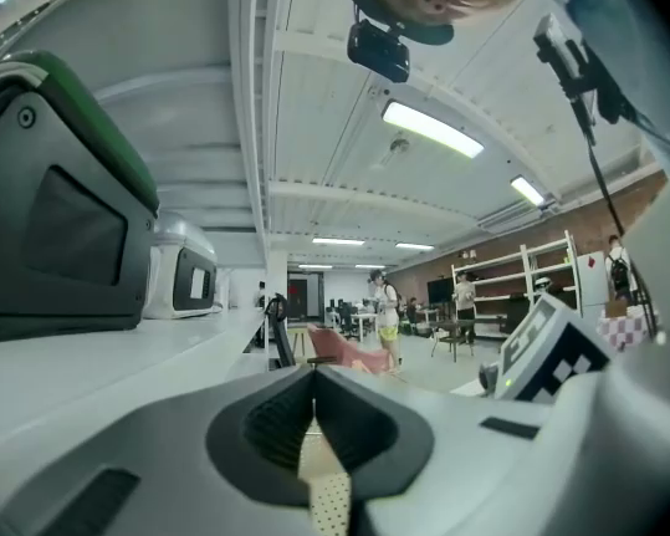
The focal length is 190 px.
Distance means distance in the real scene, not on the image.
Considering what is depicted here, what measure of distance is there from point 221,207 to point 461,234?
17.551ft

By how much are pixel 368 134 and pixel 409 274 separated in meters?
4.561

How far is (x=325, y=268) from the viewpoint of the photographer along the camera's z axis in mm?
5300

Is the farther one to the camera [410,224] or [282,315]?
[410,224]

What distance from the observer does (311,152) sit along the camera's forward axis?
208.8 centimetres

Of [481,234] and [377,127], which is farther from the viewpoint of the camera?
[481,234]

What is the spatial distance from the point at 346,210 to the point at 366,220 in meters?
0.692

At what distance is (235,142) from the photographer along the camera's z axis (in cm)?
35.1

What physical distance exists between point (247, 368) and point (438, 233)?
5.137m

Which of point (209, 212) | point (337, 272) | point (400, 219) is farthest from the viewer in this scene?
point (337, 272)

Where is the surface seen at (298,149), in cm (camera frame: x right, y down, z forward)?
(-40.7, -142.9, 202.2)

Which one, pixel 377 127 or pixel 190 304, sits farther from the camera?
pixel 377 127

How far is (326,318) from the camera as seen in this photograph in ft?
17.733

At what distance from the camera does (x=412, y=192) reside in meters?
3.006

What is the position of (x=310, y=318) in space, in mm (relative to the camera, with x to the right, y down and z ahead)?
(-716, 1497, 5320)

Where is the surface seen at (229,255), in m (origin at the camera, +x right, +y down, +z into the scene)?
(-0.740, -0.093, 1.195)

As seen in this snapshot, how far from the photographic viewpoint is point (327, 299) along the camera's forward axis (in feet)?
17.606

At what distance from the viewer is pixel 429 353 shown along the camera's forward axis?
3328 millimetres

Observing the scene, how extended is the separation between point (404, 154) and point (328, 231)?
8.447ft

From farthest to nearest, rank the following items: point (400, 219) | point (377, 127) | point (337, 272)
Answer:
point (337, 272), point (400, 219), point (377, 127)

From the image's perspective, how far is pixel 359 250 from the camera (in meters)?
5.099

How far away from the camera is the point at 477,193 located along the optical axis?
115.23 inches

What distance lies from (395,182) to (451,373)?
2.973 metres
